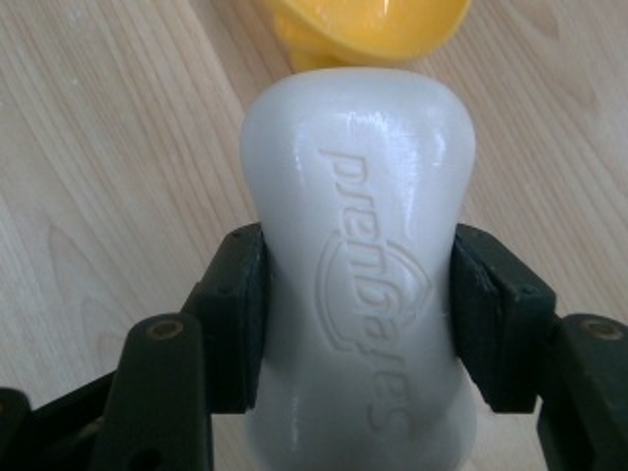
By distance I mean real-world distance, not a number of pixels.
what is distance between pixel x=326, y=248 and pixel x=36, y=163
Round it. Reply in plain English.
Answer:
Straight-line distance, pixel x=326, y=248 to pixel x=36, y=163: 14 cm.
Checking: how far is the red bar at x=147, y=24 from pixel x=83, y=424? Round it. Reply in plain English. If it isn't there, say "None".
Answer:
None
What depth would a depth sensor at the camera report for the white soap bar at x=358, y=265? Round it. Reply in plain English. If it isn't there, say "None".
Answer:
The white soap bar at x=358, y=265 appears at a camera distance of 8 cm.
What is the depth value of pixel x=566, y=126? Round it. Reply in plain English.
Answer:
Pixel x=566, y=126 sits 18 cm from the camera.
